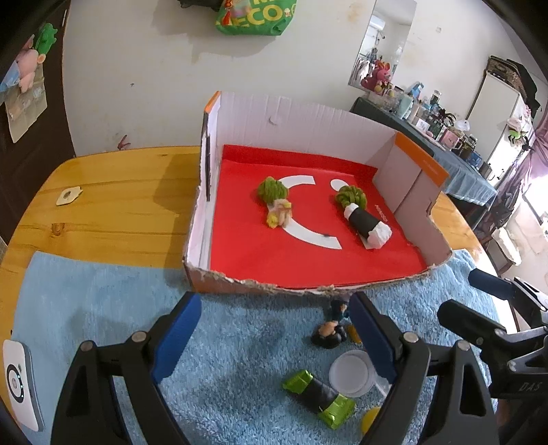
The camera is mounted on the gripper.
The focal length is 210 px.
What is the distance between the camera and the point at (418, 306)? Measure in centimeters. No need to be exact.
19 centimeters.

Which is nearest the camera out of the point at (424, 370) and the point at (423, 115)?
The point at (424, 370).

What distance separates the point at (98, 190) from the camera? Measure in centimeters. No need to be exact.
22 centimeters.

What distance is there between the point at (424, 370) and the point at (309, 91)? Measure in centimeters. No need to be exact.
128 centimeters.

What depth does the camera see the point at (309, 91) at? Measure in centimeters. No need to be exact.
98 centimeters.

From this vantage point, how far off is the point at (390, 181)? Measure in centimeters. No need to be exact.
30 centimeters.

